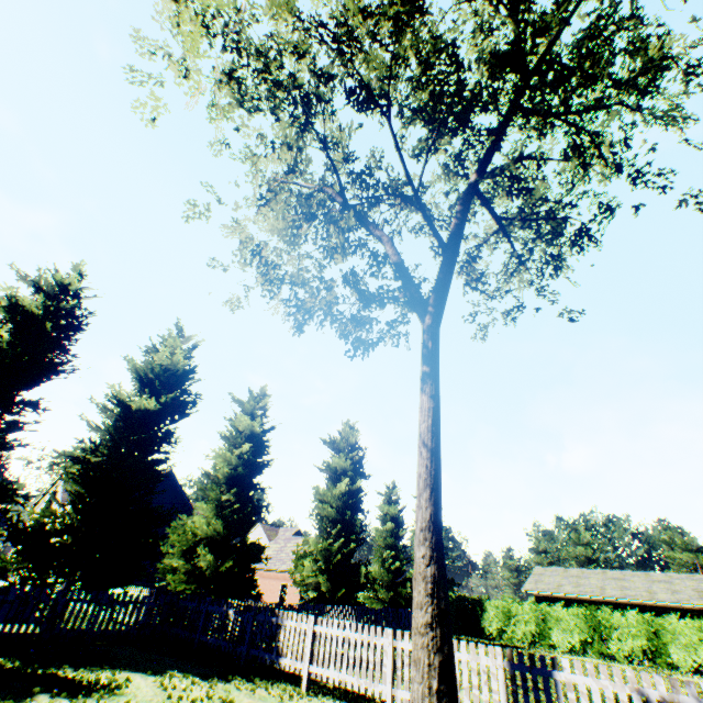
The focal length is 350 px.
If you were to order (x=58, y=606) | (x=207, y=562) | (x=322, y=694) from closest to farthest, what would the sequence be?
(x=322, y=694) < (x=58, y=606) < (x=207, y=562)

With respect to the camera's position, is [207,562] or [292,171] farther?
[207,562]

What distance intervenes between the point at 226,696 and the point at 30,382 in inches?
470

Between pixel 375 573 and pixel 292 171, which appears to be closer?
pixel 292 171

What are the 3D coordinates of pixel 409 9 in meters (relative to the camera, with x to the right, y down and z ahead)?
(1.47, -8.70, 8.94)

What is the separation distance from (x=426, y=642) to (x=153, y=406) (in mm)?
13002

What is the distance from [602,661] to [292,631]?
23.0 metres

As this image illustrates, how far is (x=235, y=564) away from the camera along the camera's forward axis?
57.0ft

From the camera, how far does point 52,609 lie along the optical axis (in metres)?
10.1

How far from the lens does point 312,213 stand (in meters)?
15.5

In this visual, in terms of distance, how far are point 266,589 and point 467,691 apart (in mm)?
42608

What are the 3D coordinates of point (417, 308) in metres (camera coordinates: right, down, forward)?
(1.93, -1.26, 10.20)

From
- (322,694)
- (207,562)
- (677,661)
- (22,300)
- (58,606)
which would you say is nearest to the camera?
(322,694)

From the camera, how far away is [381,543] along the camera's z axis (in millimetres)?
29594

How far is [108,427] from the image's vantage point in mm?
14297

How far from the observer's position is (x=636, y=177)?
37.6 feet

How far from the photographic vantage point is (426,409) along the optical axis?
27.7 ft

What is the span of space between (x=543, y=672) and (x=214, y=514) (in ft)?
51.2

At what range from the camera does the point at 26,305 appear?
12633 millimetres

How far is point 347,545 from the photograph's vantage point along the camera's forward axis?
79.1 ft

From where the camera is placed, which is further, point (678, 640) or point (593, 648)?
point (593, 648)

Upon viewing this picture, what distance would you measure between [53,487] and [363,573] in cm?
4420

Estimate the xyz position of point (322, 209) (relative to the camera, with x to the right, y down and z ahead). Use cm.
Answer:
(-115, -564, 1395)
